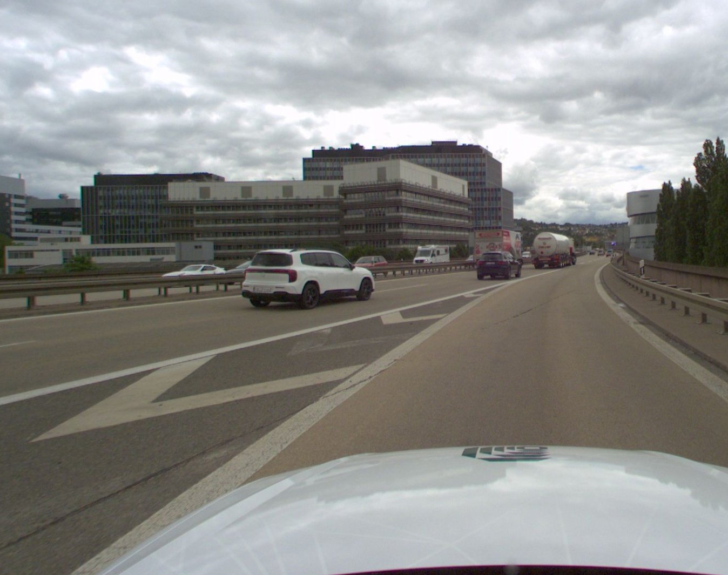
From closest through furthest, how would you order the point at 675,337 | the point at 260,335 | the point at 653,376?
the point at 653,376, the point at 675,337, the point at 260,335

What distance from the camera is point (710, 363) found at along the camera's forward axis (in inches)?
253

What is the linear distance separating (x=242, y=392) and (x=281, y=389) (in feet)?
1.32

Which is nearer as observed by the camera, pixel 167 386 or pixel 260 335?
pixel 167 386

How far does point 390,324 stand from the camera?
11.7m

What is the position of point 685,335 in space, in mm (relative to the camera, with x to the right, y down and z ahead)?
(5665, 894, 8329)

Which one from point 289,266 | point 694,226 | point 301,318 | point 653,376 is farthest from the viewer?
point 694,226

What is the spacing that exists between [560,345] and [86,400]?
20.8ft

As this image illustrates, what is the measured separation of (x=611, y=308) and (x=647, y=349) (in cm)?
633

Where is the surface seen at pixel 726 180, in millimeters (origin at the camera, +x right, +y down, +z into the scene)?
(37710, -10899, 47008)

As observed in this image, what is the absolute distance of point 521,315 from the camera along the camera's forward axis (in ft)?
41.6

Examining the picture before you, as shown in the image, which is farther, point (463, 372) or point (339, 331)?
point (339, 331)

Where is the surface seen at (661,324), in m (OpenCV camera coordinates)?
(5.99, 0.81, 9.59)

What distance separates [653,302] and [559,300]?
3.15 m

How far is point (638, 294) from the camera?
16039 millimetres

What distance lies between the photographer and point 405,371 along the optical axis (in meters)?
7.02

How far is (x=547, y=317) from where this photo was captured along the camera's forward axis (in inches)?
474

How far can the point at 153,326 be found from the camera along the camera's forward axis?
496 inches

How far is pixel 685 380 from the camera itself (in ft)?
18.7

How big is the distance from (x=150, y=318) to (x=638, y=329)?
11.2 meters

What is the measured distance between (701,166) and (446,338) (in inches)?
2891

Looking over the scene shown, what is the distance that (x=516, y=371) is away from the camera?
6706 mm

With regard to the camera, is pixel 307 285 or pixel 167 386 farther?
pixel 307 285
